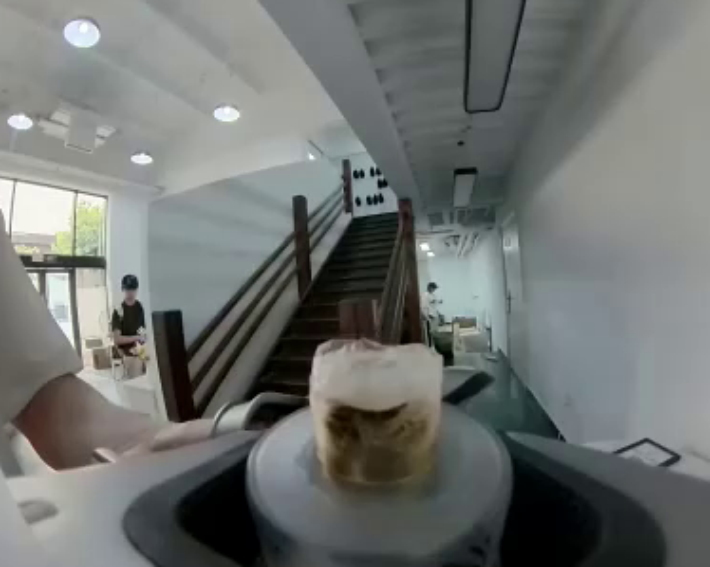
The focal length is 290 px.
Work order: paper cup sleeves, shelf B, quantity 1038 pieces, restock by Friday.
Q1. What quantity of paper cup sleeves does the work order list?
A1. 1038 pieces

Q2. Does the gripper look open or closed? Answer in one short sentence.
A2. It is hard to tell from this view whether the gripper is open or closed.

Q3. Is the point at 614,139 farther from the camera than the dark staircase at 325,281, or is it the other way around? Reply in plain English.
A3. The dark staircase at 325,281 is deeper.

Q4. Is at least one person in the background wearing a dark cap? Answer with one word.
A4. Yes

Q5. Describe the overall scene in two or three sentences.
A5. The photo shows a bright indoor space with white walls, ceiling lights and a dark staircase with wooden railings going up in the middle. In the foreground, a pale block-like item with a brown patch sits in front of a round, light grey surface, with dark gripper parts around it. People can be seen in the background on both the left and the right.

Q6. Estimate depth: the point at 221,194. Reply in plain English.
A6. The camera is 2.49 m from the point at 221,194.

